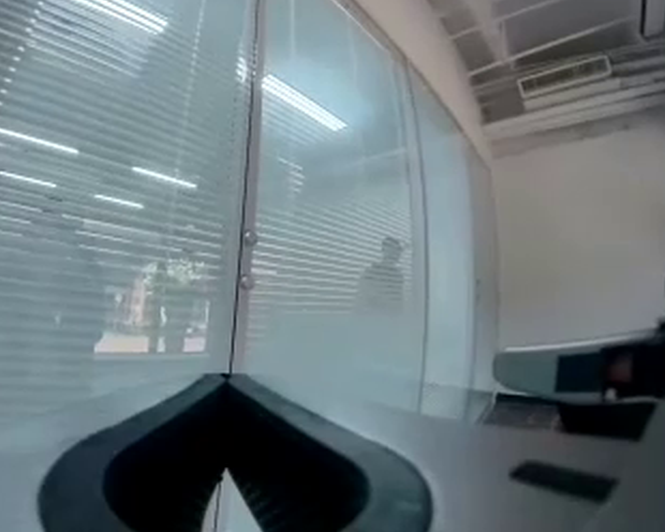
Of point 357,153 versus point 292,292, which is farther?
point 357,153

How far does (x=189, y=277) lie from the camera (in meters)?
0.654

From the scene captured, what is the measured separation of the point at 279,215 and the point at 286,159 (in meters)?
0.175

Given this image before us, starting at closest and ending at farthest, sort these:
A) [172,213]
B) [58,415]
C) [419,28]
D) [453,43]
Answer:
[58,415] < [172,213] < [419,28] < [453,43]

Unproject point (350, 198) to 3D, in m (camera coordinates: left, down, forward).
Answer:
(-0.072, -0.246, 1.209)

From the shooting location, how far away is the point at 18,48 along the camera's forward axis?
0.315 metres

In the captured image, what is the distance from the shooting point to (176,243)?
2.057 ft

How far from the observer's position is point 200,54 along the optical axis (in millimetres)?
665

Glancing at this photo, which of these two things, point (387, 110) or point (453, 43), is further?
point (453, 43)

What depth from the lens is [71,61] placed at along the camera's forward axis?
16.03 inches

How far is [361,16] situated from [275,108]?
1133mm

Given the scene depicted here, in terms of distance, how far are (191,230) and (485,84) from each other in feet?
15.425

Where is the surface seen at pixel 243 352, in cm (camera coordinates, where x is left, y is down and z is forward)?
(20.9, 21.9, 77.9)

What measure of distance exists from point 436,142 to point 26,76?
233.4 centimetres

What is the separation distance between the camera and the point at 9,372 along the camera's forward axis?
355 millimetres

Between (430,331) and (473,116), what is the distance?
286.0 cm

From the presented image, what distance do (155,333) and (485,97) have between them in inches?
197.69

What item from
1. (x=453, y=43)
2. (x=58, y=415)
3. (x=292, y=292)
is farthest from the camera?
(x=453, y=43)

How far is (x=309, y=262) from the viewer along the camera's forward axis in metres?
0.990

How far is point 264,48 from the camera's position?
0.857 m

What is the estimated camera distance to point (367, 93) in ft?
4.660

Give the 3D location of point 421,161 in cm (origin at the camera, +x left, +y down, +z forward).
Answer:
(-54.2, -59.1, 191.2)

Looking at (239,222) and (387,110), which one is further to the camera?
(387,110)
